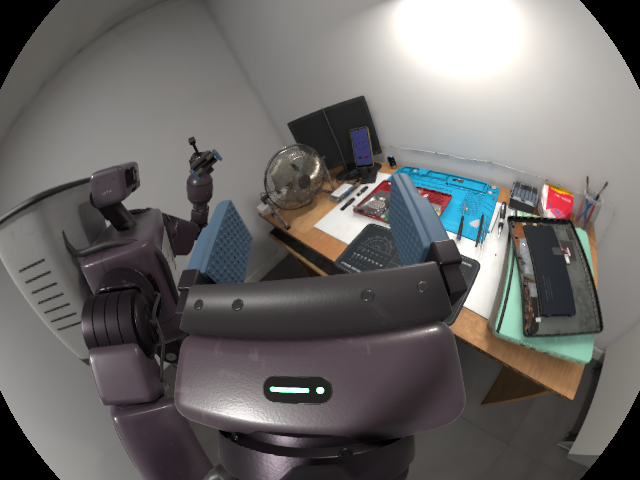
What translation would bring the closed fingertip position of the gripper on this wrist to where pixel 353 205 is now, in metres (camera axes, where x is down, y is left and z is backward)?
(-0.099, -0.120, -0.591)

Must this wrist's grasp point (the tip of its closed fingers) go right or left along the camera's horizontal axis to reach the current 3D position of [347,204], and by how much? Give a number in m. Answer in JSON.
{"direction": "right", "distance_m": 0.107}

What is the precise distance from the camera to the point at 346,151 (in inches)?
34.52

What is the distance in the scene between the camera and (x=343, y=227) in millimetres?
714

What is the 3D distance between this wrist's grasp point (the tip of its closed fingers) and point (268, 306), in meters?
0.078

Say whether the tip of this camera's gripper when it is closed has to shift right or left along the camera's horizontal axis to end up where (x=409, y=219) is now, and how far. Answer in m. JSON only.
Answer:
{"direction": "right", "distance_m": 0.045}

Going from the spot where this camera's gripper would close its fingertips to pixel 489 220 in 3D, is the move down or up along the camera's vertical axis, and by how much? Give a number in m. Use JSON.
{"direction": "up", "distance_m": 0.037}

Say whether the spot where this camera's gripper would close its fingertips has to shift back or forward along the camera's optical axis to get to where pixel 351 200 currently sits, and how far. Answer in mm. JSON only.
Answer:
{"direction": "forward", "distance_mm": 666}

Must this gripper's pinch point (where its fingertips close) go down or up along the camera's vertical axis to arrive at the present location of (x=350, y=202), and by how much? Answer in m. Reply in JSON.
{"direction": "up", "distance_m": 0.122}

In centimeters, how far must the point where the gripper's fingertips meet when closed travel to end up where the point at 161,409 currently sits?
28.7

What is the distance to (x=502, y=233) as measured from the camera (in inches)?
17.10

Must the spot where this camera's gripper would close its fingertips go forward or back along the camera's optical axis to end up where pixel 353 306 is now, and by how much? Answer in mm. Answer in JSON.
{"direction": "back", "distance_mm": 69}

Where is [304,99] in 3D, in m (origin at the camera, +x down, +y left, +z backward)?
(-0.783, 0.086, -1.008)

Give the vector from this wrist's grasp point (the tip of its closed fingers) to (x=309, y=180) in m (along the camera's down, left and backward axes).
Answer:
(-0.195, 0.034, -0.618)

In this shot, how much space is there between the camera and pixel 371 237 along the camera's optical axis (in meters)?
0.628

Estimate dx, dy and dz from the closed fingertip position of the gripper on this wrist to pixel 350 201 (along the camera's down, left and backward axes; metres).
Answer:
(-0.126, -0.120, -0.663)

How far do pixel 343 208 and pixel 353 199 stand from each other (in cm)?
5.8

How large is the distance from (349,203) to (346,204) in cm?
1.2

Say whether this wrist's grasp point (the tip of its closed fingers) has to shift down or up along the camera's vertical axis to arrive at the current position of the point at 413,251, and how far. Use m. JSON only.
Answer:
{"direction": "down", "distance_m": 0.024}
